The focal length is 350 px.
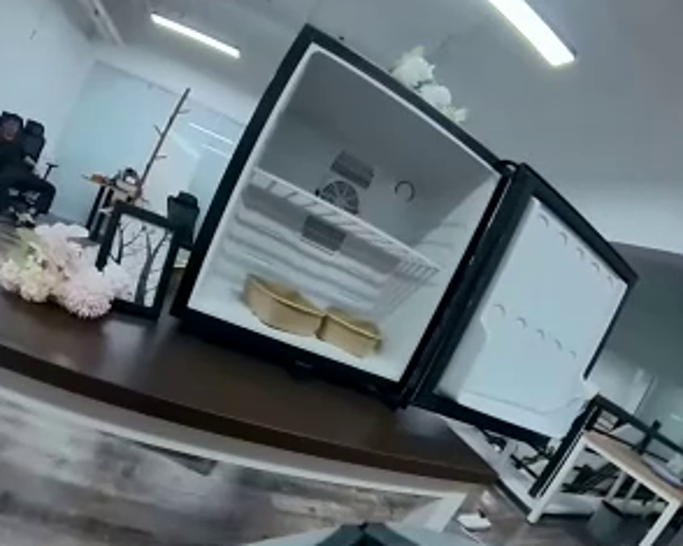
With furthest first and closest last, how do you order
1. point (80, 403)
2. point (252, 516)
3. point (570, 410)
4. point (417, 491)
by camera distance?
point (252, 516), point (570, 410), point (417, 491), point (80, 403)

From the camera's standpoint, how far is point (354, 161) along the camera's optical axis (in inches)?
29.63

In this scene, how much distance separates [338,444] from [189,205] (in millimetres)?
5056

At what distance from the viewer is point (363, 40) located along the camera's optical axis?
3931 mm

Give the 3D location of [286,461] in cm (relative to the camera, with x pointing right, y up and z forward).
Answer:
(-6.9, -22.1, 37.6)

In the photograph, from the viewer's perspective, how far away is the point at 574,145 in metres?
3.018

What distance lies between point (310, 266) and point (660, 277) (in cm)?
469.7

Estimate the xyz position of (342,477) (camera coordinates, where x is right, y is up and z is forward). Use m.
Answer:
(-0.001, -0.264, 0.405)

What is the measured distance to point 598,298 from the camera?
0.649 metres

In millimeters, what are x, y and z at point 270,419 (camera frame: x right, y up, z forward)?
(-84, -165, 375)

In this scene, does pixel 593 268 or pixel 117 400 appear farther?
pixel 593 268

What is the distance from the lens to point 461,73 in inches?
138.72

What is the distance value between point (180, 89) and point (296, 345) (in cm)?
530.3

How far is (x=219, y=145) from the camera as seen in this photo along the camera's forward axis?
16.226 ft

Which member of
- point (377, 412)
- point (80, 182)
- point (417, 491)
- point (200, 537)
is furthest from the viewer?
point (80, 182)

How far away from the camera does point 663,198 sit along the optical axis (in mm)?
2098

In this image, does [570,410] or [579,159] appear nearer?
[570,410]

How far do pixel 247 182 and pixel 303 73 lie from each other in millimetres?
181

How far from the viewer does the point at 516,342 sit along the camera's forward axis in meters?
0.616

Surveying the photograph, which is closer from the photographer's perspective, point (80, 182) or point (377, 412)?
point (377, 412)

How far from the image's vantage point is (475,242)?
618mm

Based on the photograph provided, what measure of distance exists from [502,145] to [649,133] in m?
1.591

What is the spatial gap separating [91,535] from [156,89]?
5310mm
